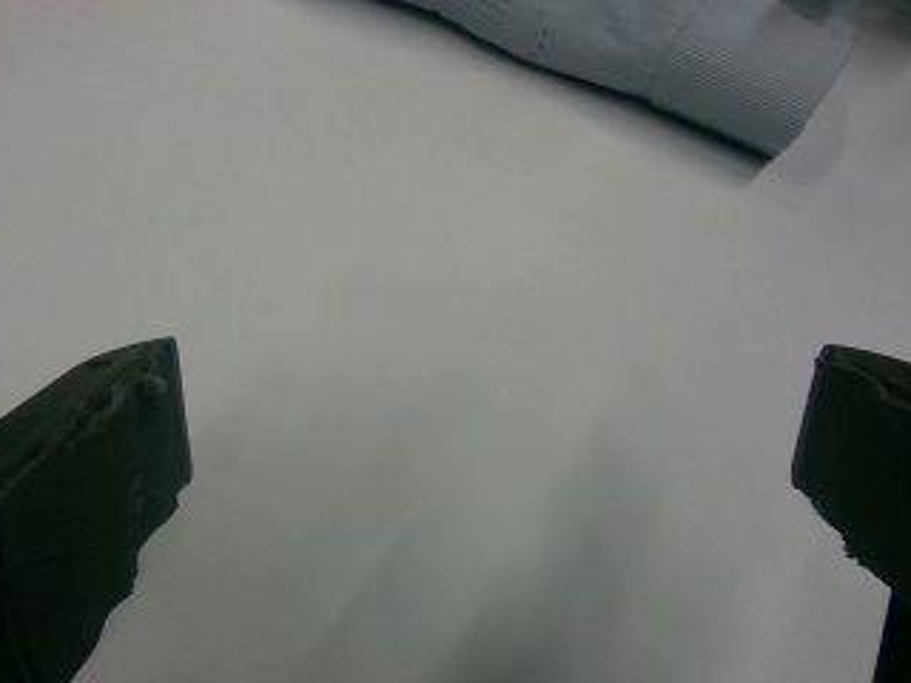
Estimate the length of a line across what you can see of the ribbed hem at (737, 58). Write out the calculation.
Physical size ≈ 5.5 cm
Opposite edges: (682, 34), (823, 96)
Apparent size = √((823 - 682)² + (96 - 34)²) = 154 px
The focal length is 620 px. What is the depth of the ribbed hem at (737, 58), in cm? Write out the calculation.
Depth = focal length · physical size / apparent size = 620 · 5.5 / 154 = 22.1 cm
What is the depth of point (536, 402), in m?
0.169
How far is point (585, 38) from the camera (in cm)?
24.4
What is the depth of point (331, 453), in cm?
15.6
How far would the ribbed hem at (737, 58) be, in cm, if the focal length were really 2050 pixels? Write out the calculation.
Depth = focal length · physical size / apparent size = 2050 · 5.5 / 154 = 73.2 cm
